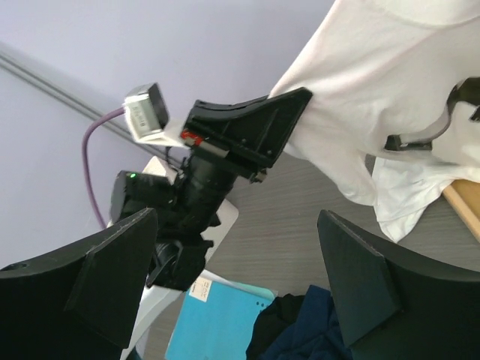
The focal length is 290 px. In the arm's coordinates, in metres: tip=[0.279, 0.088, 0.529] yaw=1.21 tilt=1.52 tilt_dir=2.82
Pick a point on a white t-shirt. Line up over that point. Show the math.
White t-shirt: at (382, 64)
Spot straight below the gripper: (444, 336)
Gap right in the image ≈ 0.088 m, after correcting for the viewing angle (in raw pixels, the point is left of the landing spot)
Gap up in the image ≈ 0.190 m
Image right, in the arm's axes = (cos(yaw), sin(yaw)) = (cos(1.21), sin(1.21)) = (0.353, 0.936)
Image up, in the arm's axes = (-sin(yaw), cos(yaw)) = (-0.936, 0.353)
Move = gap right · image right + gap up · image up = 0.088 · (0.353, 0.936) + 0.190 · (-0.936, 0.353) = (-0.147, 0.149) m
Goal = tip + move = (0.279, 0.088) + (-0.147, 0.149) = (0.132, 0.237) m
Distance to move = √((-0.147)² + 0.149²) = 0.209 m
Lined up already (within 0.02 m)? 0.209 ≥ 0.02, so no
